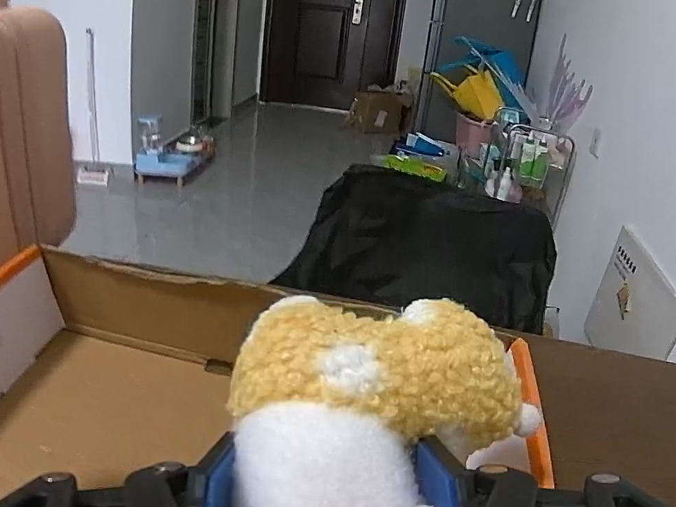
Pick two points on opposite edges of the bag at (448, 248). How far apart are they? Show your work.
Real size ≈ 49.1 cm
Endpoints: (313, 224), (553, 268)
Size in the image = sqrt((553 - 313)^2 + (268 - 224)^2) = 244 px
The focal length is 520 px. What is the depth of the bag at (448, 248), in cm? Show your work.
Distance = focal length * real size / size in the image = 520 * 49.1 / 244 = 104.6 cm
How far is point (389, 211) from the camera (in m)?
1.051
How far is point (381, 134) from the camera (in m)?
3.808
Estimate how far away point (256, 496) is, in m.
0.110
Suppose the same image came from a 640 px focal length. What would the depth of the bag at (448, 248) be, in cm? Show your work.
Distance = focal length * real size / size in the image = 640 * 49.1 / 244 = 128.8 cm
